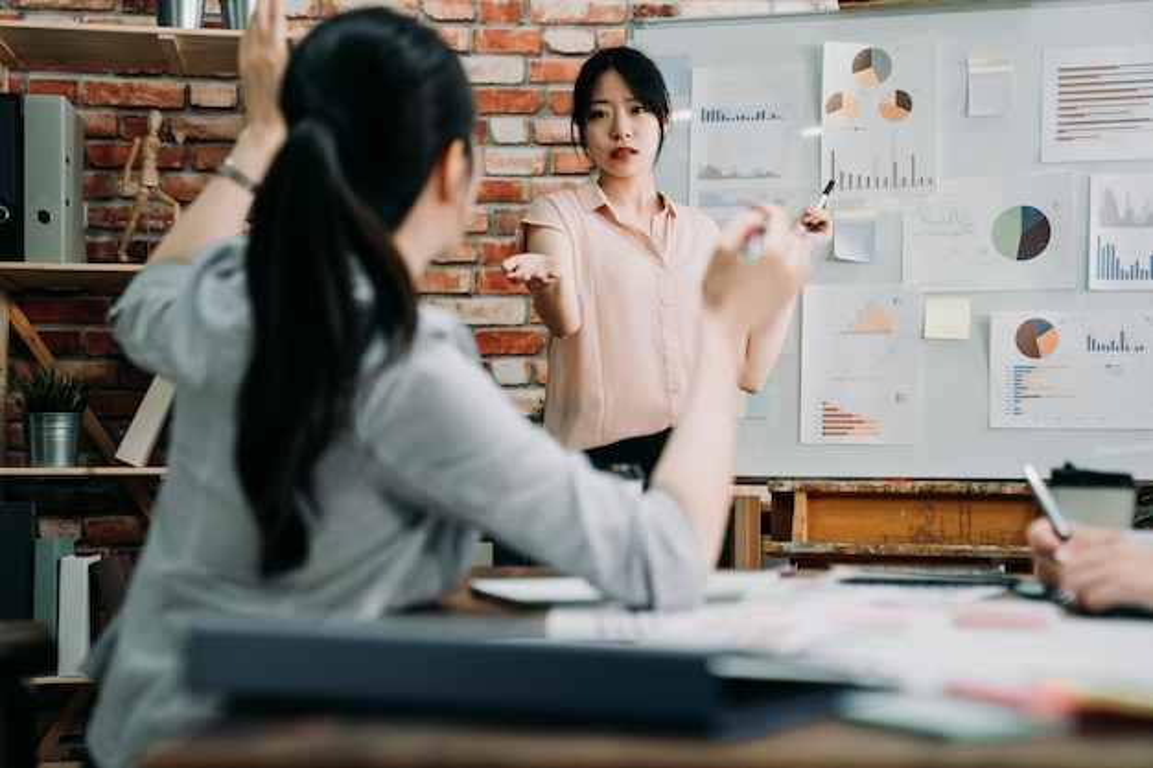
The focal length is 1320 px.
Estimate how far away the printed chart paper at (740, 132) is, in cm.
290.2
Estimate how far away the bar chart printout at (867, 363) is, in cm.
279.9
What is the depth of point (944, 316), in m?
2.771
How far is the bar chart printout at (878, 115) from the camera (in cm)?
284.6
